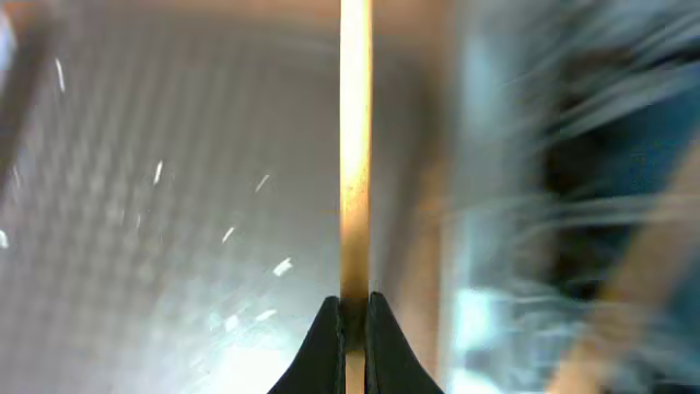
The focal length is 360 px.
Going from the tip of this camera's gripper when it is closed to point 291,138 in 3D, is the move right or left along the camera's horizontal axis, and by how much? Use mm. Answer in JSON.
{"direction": "left", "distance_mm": 38}

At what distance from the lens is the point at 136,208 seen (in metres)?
0.250

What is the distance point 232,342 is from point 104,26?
251 millimetres

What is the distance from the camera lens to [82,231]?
25.0 centimetres

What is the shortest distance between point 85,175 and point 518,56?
12.47 inches

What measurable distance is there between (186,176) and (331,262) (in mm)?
119

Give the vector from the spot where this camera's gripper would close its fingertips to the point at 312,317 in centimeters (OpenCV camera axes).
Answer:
(-2.3, 4.6, 14.0)

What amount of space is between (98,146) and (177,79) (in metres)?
0.075

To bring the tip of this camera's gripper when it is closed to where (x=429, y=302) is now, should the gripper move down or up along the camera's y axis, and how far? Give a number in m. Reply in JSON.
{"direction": "down", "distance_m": 0.035}

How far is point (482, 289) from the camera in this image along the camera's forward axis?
8.91 inches

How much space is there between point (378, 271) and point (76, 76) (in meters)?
0.265

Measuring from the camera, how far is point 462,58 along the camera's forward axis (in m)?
0.246

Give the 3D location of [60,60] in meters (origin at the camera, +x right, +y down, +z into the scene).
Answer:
(-0.215, -0.101, 0.264)

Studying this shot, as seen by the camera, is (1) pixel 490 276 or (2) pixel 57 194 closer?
(1) pixel 490 276

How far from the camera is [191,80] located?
25.7cm

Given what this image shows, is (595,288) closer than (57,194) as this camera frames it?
Yes

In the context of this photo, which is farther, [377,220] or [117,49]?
[117,49]

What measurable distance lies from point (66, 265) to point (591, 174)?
0.362 metres

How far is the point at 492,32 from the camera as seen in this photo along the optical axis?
0.801ft

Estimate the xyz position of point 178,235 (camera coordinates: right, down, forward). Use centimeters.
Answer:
(-11.7, 2.8, 24.6)

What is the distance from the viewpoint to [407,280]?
0.764 feet

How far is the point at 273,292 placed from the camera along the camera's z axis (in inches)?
9.38

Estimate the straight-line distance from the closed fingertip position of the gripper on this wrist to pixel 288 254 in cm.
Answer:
15.1

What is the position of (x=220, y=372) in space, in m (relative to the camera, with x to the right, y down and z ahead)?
(-0.084, 0.118, 0.235)

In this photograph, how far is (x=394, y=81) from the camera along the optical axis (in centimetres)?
24.8
